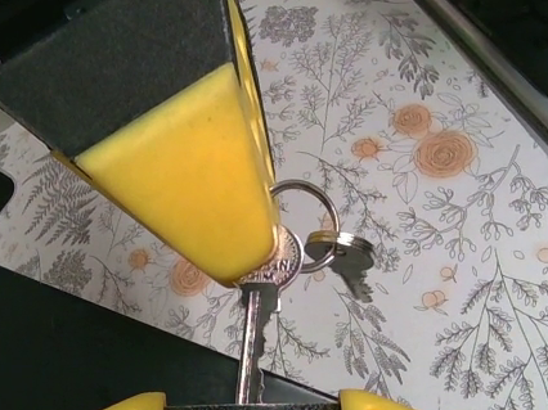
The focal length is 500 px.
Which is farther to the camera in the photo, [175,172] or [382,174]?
[382,174]

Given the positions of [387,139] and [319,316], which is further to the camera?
[387,139]

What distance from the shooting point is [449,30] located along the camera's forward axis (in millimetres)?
419

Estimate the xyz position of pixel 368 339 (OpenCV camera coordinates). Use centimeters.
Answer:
(5.8, 8.3, 30.7)

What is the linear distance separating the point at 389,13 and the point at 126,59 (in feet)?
1.309

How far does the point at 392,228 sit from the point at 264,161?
24.8 centimetres

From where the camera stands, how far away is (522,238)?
1.005 ft

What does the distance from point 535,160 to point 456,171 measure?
0.156 feet

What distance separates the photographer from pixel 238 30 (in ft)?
0.360

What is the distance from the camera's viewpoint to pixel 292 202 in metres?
0.382

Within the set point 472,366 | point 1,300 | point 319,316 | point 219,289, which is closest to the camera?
point 1,300

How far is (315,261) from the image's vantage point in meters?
0.112

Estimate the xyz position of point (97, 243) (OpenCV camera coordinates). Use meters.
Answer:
(-0.158, 0.035, 0.438)

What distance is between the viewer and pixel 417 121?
0.379 m

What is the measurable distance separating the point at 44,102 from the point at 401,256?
269 millimetres

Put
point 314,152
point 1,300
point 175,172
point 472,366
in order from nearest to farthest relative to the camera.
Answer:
point 175,172
point 1,300
point 472,366
point 314,152

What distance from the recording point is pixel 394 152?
0.373m

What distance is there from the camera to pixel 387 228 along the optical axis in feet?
1.124

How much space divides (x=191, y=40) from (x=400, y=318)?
9.89 inches

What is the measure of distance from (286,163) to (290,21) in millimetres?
172

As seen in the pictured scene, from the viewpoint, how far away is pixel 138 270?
404 millimetres

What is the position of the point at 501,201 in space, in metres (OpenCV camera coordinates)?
(0.142, -0.002, 0.324)

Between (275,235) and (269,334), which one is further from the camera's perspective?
(269,334)
